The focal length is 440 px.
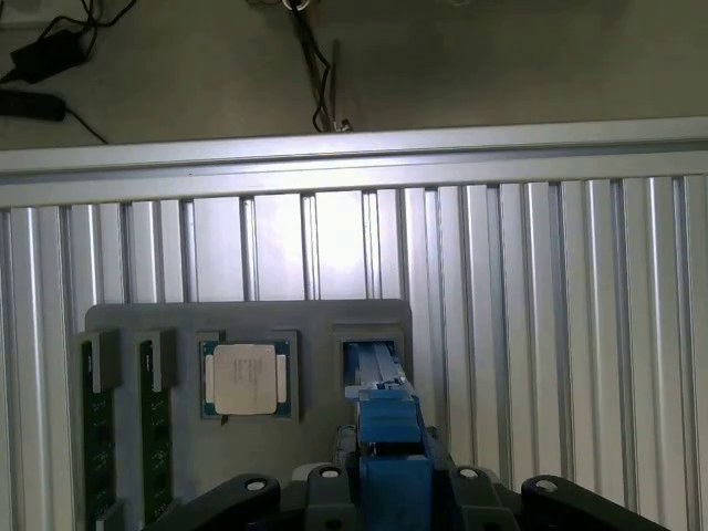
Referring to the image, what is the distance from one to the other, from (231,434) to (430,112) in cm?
102.6

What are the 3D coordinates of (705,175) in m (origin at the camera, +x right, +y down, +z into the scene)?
(0.229, -0.062, 0.280)

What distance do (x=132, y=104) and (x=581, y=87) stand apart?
117.5 cm

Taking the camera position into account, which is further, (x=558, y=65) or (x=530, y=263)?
(x=558, y=65)

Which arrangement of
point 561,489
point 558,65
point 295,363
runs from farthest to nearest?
1. point 558,65
2. point 295,363
3. point 561,489

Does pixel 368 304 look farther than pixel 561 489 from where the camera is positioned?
Yes

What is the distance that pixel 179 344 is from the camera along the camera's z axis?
0.269m

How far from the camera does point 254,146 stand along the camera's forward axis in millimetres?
279

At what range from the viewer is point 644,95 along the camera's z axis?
44.20 inches

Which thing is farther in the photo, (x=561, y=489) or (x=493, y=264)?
(x=493, y=264)

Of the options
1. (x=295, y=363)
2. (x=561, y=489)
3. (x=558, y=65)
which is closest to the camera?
(x=561, y=489)

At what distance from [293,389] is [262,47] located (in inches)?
43.91

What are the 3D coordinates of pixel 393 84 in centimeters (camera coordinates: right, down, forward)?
(10.4, -48.1, 112.1)

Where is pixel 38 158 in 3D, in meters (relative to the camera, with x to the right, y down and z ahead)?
(-0.203, -0.072, 0.277)

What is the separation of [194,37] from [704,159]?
3.953 ft

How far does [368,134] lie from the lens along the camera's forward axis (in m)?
0.279

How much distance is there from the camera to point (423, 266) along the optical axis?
27.9 cm

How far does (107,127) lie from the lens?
3.711ft

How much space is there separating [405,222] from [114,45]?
121.8cm

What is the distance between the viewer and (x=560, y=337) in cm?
27.8

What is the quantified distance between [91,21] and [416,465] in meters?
1.399

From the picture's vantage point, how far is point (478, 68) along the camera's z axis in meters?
1.123

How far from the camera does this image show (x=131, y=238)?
0.930 feet
